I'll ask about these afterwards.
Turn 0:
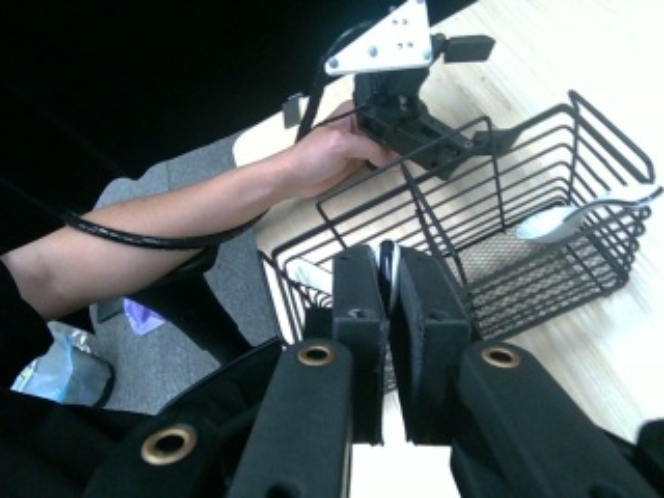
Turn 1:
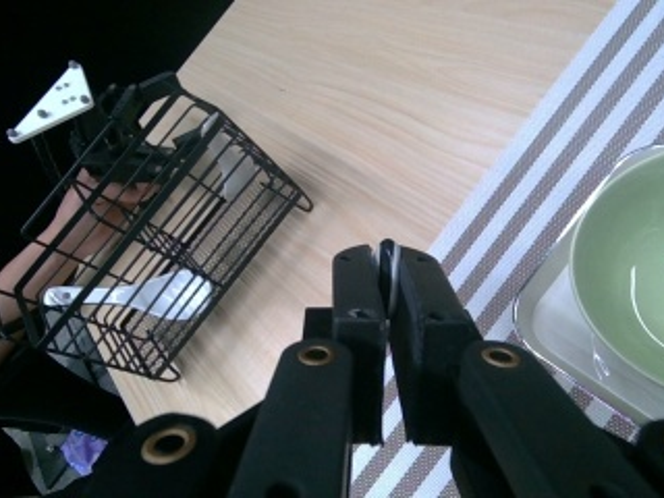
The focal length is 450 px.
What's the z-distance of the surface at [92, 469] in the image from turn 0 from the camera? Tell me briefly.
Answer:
Depth: 36.3 cm.
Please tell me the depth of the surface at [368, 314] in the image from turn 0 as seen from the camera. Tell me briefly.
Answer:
The camera is 8.1 cm from the surface at [368, 314] in the image from turn 0.
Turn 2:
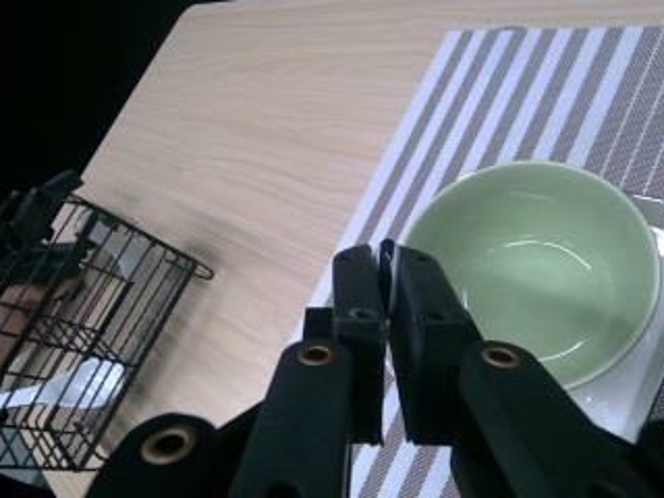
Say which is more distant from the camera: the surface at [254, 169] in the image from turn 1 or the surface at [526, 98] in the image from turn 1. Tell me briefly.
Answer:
Looks like the surface at [254, 169] in the image from turn 1.
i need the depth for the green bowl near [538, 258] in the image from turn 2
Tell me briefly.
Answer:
26.3 cm from the camera.
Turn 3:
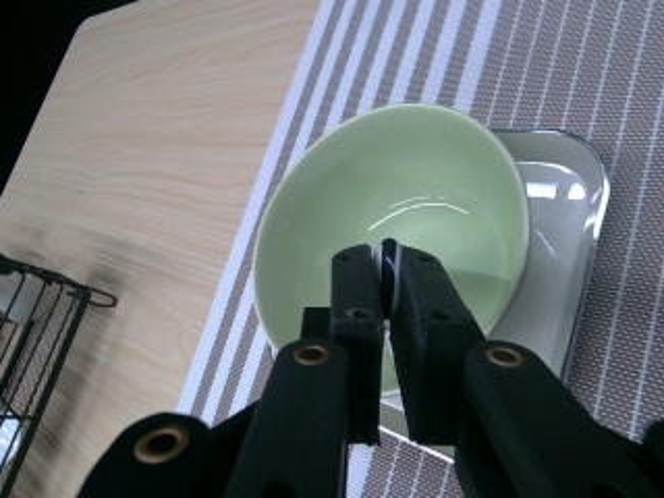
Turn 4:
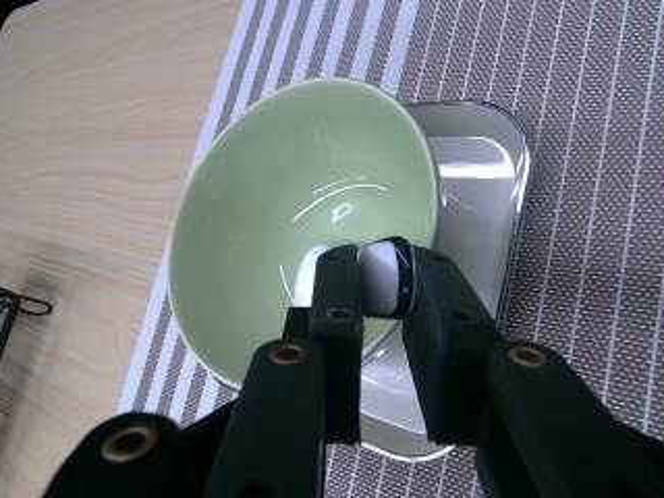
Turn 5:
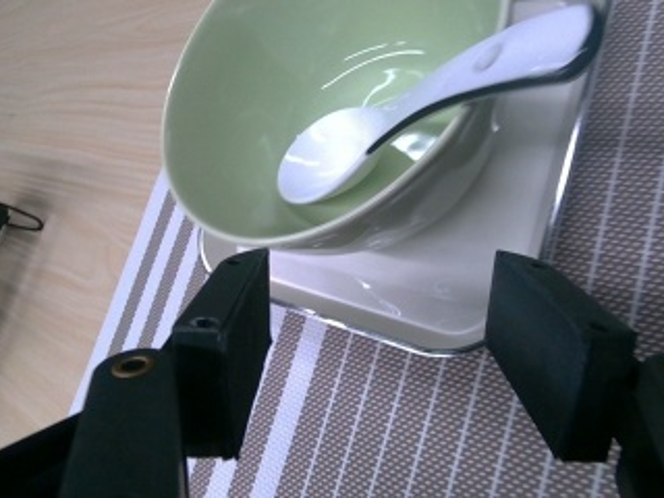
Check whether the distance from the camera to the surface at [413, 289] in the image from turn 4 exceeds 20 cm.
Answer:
no
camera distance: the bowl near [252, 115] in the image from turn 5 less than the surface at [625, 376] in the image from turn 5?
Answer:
no
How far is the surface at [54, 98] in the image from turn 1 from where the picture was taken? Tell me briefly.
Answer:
38.9 cm from the camera.
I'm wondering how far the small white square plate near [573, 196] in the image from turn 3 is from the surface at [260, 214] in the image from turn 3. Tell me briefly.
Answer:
About 19.9 cm, straight-line.
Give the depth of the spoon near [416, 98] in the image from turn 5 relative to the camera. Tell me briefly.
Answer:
That's 11.5 cm.
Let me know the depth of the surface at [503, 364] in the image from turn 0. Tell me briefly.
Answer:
Its depth is about 6.8 cm.
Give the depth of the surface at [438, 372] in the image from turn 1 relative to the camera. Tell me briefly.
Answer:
I'd say 7.7 cm.
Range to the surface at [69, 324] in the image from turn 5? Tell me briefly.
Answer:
Its depth is about 28.3 cm.
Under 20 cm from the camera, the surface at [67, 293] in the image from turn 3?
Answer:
no
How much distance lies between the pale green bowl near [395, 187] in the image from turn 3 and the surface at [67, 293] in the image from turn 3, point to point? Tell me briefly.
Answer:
Somewhere around 33.9 cm.
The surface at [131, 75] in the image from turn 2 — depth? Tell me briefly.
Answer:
That's 88.3 cm.
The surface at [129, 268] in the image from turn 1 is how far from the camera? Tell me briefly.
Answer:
I'd say 48.9 cm.
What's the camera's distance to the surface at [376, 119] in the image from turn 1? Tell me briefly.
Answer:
It's roughly 41.3 cm from the lens.
